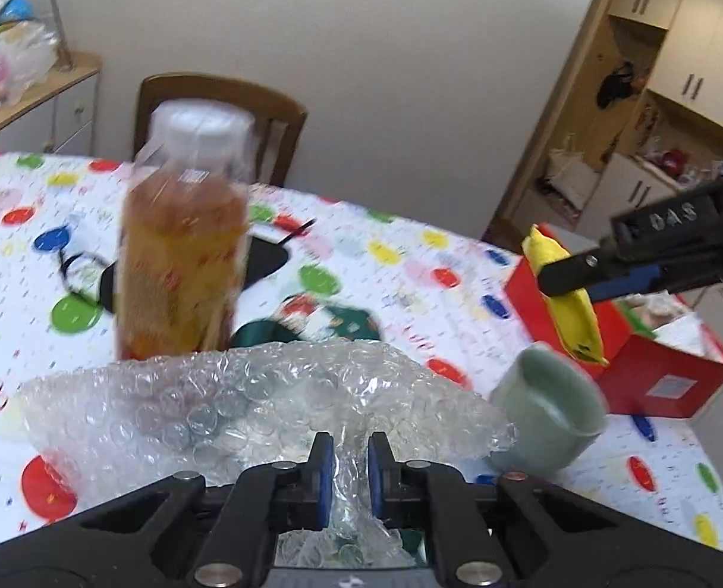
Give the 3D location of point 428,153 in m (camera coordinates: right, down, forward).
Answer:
(0.205, -0.434, 1.314)

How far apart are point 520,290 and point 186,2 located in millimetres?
1042

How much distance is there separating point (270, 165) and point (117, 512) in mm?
1161

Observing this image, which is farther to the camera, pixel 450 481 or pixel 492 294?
pixel 492 294

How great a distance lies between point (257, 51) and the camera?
102.7 cm

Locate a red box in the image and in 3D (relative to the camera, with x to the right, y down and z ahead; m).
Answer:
(646, 357), at (0.284, 0.057, 0.376)

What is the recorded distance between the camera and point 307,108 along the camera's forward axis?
115.8cm

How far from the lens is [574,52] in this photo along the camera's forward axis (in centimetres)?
257.3

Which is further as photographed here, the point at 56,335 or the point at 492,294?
the point at 492,294

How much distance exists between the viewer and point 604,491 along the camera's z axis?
33.1 centimetres

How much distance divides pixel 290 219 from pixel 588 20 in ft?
10.45

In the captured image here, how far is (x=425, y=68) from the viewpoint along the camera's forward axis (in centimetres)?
115.0

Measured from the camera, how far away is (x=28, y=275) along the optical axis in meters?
0.31

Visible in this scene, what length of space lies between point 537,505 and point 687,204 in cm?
14.4

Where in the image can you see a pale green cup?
(547, 411)

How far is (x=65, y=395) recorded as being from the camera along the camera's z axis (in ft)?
0.48

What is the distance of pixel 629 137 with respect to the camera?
7.452ft

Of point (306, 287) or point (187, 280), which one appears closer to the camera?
point (187, 280)

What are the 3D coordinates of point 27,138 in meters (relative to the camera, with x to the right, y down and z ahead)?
(-0.597, -0.300, 0.604)
